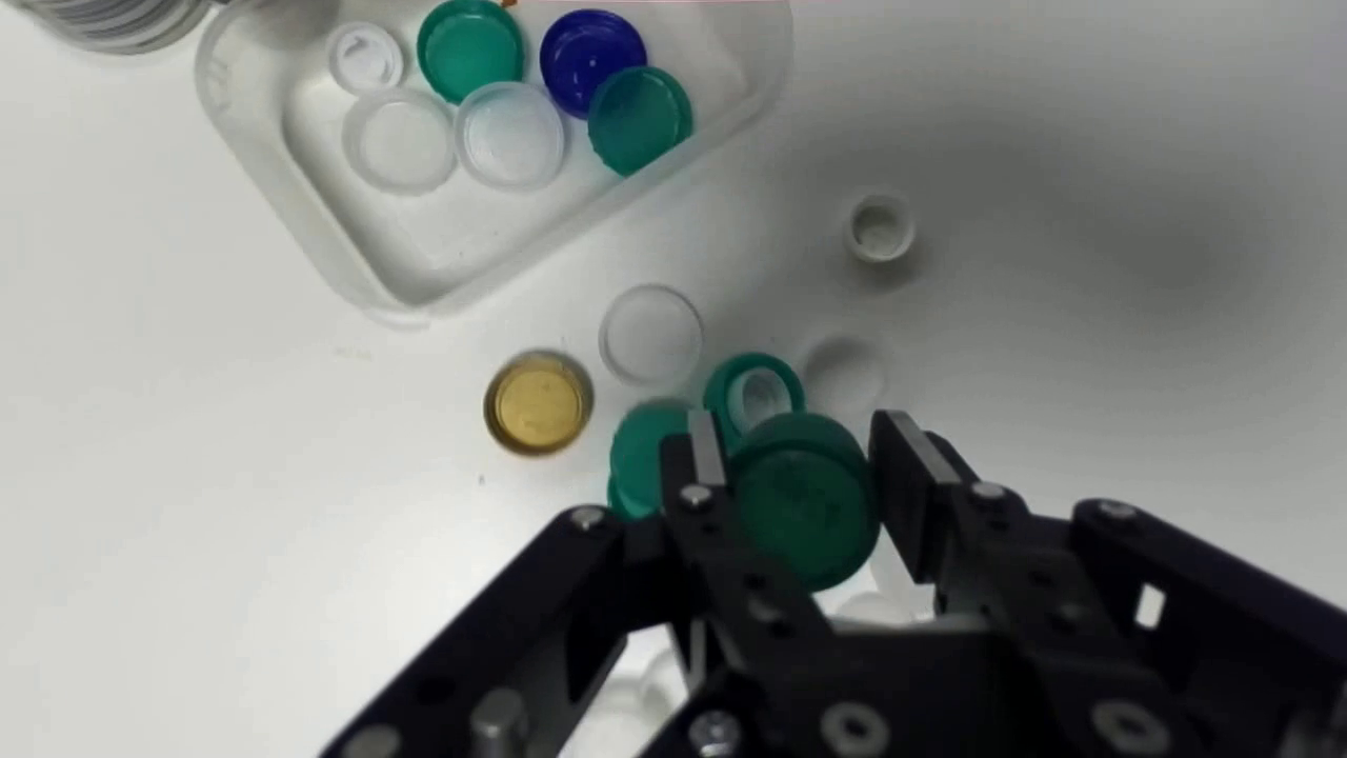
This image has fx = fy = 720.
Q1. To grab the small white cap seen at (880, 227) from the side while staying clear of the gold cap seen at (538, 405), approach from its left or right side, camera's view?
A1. right

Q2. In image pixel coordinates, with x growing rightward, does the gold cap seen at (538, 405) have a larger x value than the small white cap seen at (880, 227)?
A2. no

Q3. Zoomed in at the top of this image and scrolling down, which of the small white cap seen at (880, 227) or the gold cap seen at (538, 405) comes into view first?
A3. the small white cap

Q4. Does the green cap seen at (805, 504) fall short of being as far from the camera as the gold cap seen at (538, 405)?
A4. yes

